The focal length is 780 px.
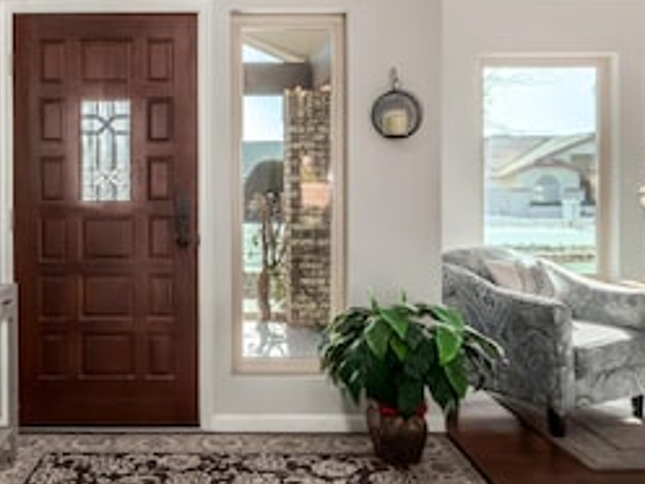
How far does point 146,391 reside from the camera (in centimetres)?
384

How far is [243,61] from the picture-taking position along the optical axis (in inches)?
152

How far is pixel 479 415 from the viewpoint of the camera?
4541 mm

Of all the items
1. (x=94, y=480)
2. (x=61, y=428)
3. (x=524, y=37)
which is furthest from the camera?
(x=524, y=37)

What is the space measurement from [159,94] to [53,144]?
588 mm

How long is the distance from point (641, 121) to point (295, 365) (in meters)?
3.15

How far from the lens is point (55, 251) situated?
3727 mm

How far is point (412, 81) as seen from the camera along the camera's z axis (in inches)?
154

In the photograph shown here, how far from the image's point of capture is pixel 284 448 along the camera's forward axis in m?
3.67

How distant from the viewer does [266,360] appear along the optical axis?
3.98 metres

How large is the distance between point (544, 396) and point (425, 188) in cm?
118

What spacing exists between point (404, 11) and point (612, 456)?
2292 millimetres

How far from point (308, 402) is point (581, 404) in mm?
1341

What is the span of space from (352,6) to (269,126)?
28.3 inches

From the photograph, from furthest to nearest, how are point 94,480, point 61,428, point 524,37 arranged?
point 524,37 → point 61,428 → point 94,480

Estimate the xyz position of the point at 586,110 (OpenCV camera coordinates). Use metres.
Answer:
(1.77, -0.92, 5.65)

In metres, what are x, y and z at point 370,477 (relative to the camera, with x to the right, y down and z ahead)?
(0.18, 0.98, 3.39)

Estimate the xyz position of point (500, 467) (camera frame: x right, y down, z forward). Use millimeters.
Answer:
(757, 987, 3686)

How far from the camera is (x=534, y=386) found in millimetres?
4157

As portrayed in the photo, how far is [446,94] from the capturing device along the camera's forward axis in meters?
5.49

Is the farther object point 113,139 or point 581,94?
point 581,94

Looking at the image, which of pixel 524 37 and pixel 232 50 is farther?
pixel 524 37

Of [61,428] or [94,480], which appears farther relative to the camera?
[61,428]
